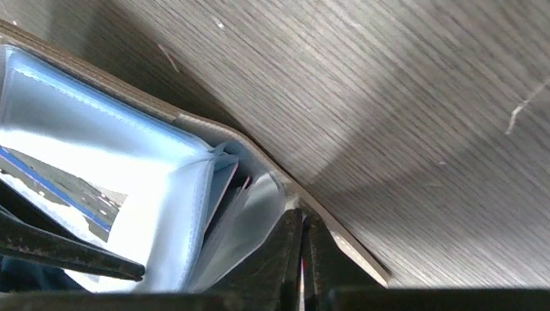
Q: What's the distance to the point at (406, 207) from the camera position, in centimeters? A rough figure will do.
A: Looks like 12 centimeters.
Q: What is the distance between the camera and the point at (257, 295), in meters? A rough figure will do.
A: Approximately 0.08 meters.
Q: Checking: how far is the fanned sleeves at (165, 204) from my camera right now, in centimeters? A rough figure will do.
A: Estimated at 15 centimeters.
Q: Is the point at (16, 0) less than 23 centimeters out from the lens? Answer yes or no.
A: yes
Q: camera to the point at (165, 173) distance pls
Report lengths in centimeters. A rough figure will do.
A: The depth is 15 centimeters.
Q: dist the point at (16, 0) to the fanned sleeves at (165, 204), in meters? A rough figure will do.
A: Looks like 0.09 meters.
